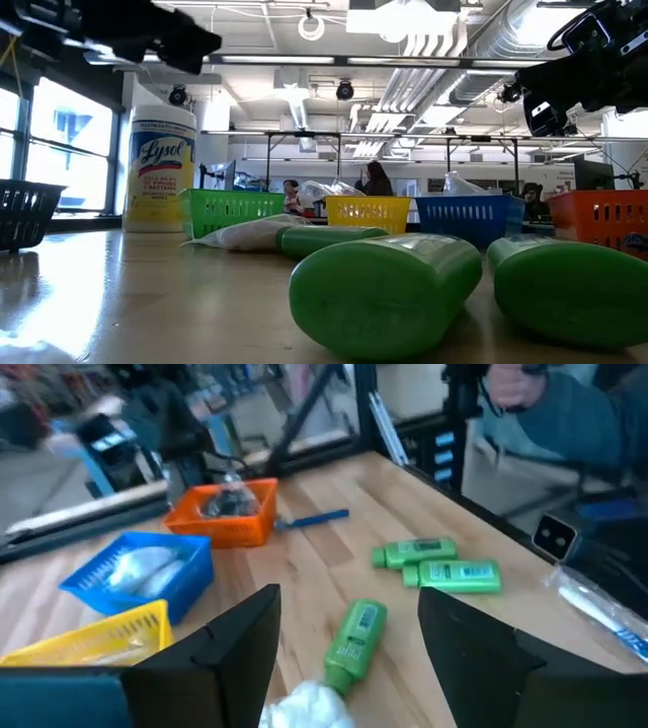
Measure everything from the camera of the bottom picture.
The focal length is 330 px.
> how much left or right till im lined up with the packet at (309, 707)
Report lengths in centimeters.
2.4 centimeters to the left
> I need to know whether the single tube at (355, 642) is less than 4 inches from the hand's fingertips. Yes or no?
no
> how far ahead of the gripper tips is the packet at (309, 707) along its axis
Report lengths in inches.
4.0 inches
